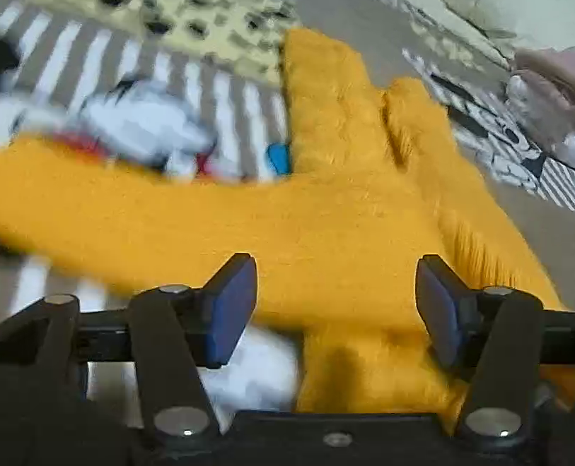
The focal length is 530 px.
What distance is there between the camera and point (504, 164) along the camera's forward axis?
1.744 feet

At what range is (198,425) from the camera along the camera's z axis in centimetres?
6.4

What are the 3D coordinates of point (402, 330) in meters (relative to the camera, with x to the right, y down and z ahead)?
(0.046, 0.041, 0.210)

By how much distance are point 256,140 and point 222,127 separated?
0.078ft

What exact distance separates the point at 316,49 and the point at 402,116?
0.099m

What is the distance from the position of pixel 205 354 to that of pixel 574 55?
106.3 centimetres

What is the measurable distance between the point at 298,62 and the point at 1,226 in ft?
0.968

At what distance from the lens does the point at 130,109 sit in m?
0.297

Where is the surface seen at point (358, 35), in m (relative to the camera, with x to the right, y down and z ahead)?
(0.090, -0.255, 0.644)

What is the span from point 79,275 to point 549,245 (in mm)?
390

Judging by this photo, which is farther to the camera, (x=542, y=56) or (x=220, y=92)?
(x=542, y=56)

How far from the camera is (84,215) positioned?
8.05 inches

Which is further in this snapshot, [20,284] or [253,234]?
[253,234]

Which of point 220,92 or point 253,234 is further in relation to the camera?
point 220,92

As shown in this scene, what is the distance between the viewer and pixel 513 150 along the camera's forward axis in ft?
1.915

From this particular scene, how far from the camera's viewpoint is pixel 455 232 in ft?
0.933

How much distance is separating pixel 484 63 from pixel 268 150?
704 mm

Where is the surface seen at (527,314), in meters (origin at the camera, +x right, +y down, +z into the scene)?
(0.045, 0.017, 0.093)

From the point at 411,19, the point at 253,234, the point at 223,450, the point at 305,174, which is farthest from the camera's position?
the point at 411,19

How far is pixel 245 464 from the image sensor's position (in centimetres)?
5.7

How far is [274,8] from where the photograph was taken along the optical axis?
1.866 feet

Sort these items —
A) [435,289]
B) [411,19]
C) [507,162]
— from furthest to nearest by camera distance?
[411,19], [507,162], [435,289]

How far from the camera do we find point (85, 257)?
19.7 centimetres
